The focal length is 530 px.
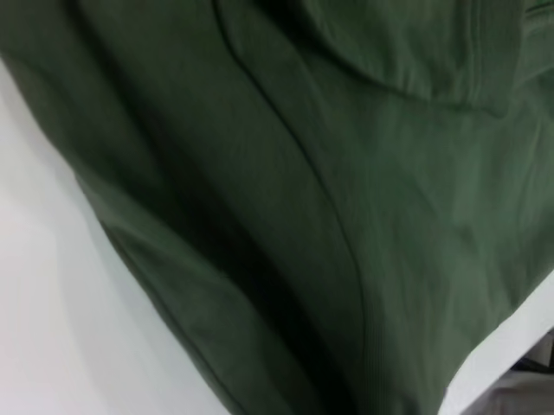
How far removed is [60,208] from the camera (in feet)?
0.49

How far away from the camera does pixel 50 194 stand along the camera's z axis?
148mm

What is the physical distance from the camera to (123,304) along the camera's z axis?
16.7cm

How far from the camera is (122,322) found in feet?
0.55

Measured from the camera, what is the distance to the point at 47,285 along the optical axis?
0.15 metres

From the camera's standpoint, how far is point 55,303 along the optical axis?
15.4 cm

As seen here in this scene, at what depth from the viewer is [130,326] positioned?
16.9 centimetres

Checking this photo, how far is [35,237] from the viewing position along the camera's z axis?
0.15 m
